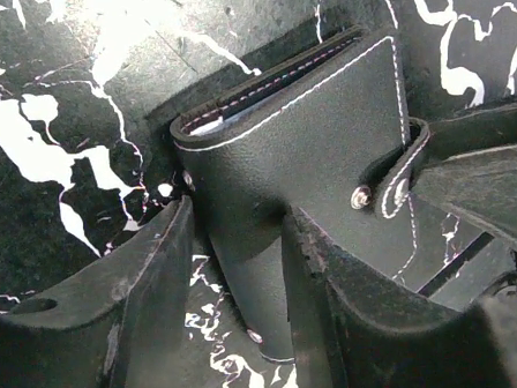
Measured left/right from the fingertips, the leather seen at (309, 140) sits 2cm right.
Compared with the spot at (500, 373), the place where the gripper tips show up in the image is higher.
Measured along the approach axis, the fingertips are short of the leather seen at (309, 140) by 1cm.
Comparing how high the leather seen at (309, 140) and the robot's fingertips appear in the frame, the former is higher.
